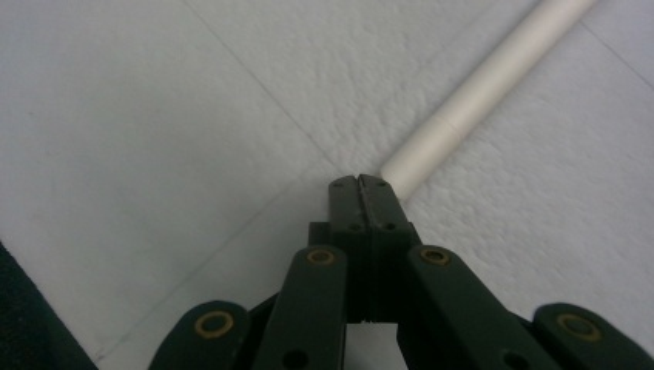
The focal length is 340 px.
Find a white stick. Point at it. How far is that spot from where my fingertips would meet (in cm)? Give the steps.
Where the fingertips would meet: pixel (352, 204), depth ~ 11.2 cm
White stick: pixel (437, 137), depth ~ 11.2 cm
Forward = object depth - fingertip depth = 11.2 - 11.2 = 0.0 cm
Right of the fingertips ~ 2.8 cm
Down from the fingertips ~ -2.2 cm
Straight-line distance = sqrt(forward**2 + right**2 + down**2) = sqrt(0.0**2 + 2.8**2 + (-2.2)**2) = 3.6 cm
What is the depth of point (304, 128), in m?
0.116
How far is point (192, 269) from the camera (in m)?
0.116
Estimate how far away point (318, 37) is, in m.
0.117
